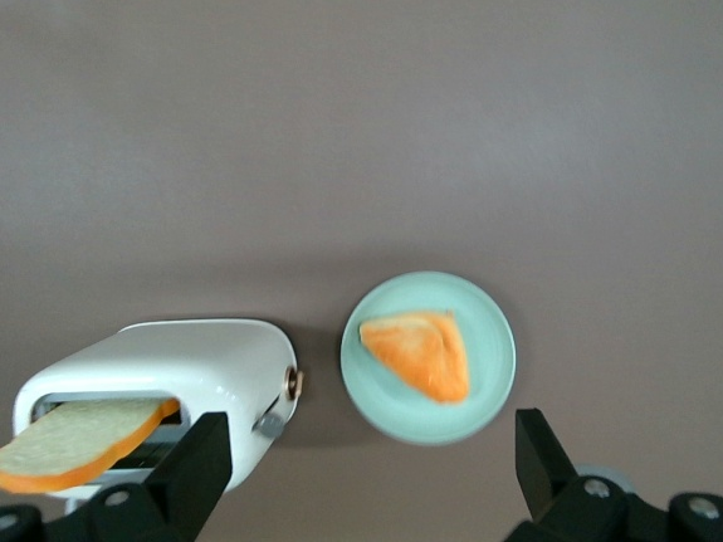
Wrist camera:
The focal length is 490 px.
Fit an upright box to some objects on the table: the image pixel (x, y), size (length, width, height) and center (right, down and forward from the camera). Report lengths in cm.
- light green plate: [395, 409], [19.8, 19.7, 2.1], [7.8, 10.1, 56.8] cm

